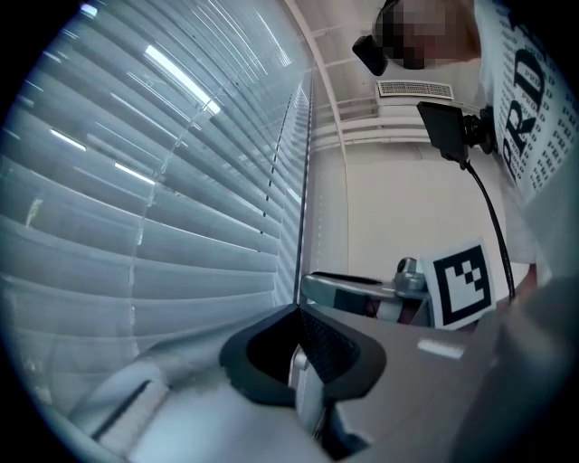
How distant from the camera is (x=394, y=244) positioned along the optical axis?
1.24m

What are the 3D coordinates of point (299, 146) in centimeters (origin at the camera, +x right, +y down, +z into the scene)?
(1.7, -15.9, 23.1)

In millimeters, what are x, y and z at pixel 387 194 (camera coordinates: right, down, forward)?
(1169, -449, 1422)

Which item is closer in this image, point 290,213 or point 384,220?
point 290,213

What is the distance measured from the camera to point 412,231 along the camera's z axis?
1.19 meters

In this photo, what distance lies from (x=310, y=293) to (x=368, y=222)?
1549 mm

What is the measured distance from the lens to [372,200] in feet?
4.86

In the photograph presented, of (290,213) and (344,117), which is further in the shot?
(344,117)

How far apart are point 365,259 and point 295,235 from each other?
1408mm

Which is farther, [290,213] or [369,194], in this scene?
[369,194]

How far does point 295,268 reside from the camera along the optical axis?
177 millimetres

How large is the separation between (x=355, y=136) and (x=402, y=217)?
3.735 feet

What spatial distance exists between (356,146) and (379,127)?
0.56m

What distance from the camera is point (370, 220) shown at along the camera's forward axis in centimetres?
142.6

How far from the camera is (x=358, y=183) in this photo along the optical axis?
1.62 metres

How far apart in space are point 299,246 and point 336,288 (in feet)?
0.25

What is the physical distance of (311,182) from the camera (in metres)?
0.22

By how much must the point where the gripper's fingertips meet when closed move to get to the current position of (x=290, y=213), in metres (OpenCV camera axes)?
(-0.008, -0.080, 0.090)

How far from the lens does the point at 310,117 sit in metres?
0.26

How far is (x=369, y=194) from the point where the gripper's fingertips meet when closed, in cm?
177.7

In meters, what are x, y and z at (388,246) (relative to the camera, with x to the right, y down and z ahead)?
(1.034, 0.154, 1.266)

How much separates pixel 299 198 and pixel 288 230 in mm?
51

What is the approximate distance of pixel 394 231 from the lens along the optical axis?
1.28m
